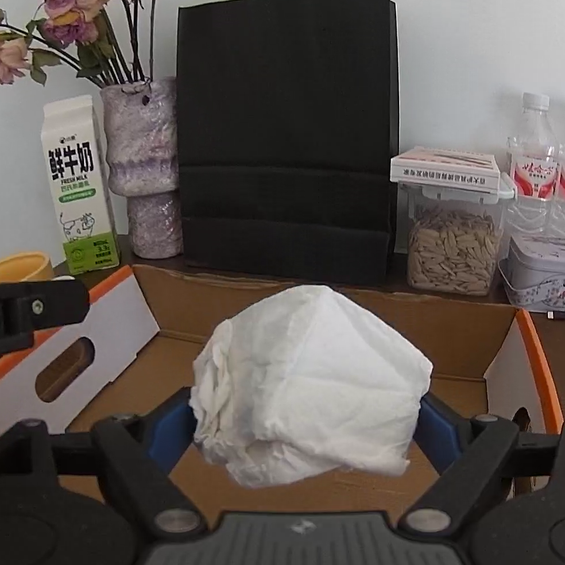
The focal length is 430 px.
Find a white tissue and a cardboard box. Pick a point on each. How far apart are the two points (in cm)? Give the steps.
White tissue: at (308, 386), depth ≈ 11.2 cm
Cardboard box: at (483, 350), depth ≈ 30.1 cm
Gap in the image plane ≈ 13.5 cm
Depth gap = 30.1 - 11.2 = 18.9 cm
Straight-line distance = √(gap in the image plane² + depth gap²) = √(13.5² + 18.9²) = 23.2 cm
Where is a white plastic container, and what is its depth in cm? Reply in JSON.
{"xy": [548, 272], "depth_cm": 38.9}
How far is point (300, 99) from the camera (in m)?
0.413
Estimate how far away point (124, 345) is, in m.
0.338
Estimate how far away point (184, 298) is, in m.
0.356
